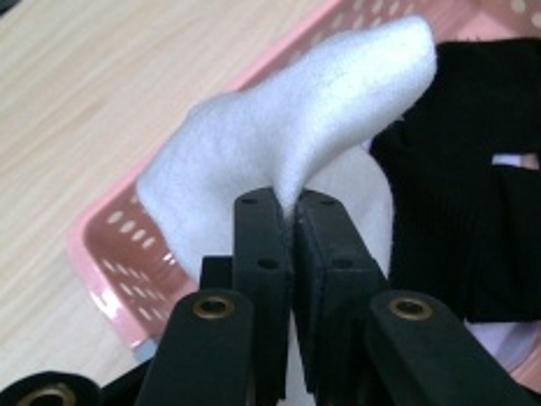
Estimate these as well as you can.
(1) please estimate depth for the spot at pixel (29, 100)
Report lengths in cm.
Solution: 35.3 cm
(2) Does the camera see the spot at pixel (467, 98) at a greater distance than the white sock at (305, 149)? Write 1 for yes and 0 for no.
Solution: 1
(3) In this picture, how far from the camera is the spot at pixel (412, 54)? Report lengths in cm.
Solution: 11.6 cm
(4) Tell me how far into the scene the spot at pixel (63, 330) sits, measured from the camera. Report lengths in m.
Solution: 0.301 m
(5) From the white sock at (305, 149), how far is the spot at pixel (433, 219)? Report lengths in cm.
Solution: 17.0 cm
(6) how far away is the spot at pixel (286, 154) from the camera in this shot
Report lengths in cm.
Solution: 12.4 cm
